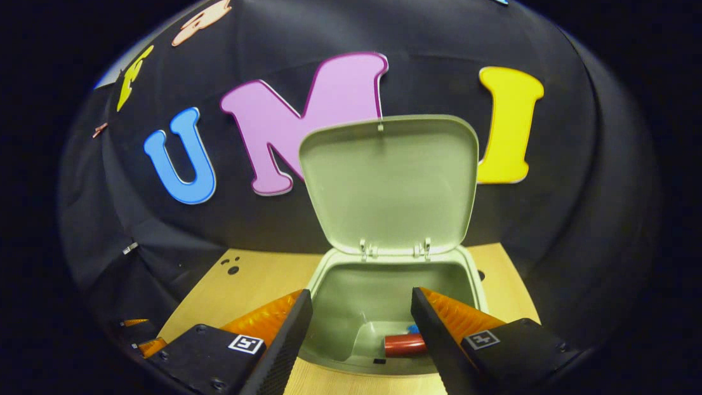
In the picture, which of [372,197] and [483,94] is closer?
[372,197]

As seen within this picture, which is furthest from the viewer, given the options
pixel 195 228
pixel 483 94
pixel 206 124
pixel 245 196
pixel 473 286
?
pixel 195 228

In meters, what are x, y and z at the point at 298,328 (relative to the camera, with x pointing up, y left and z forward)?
(-0.090, 0.033, 0.097)

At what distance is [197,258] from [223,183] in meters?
0.571

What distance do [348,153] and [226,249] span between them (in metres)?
0.853

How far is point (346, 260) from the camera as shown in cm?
26.9

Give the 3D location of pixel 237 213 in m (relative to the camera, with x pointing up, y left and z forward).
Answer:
(-0.048, 0.340, 0.537)

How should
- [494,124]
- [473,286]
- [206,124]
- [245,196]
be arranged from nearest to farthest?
[473,286] → [494,124] → [206,124] → [245,196]

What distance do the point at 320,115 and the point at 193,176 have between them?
0.416 m

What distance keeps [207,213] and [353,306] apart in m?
0.564

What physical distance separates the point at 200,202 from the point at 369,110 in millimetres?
572

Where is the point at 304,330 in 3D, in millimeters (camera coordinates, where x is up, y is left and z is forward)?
(-101, 33, 107)

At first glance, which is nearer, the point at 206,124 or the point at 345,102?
the point at 345,102

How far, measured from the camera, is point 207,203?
0.519 m

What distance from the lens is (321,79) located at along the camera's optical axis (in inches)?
11.62

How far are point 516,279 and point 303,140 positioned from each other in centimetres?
60.9

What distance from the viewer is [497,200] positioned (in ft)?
1.278

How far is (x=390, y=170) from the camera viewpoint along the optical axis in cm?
20.4

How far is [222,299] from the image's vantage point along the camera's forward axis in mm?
499

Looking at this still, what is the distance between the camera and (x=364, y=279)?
29.6 cm

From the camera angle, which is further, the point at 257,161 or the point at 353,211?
the point at 257,161

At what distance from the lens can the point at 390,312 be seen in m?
0.355

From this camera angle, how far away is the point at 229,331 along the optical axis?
0.227ft
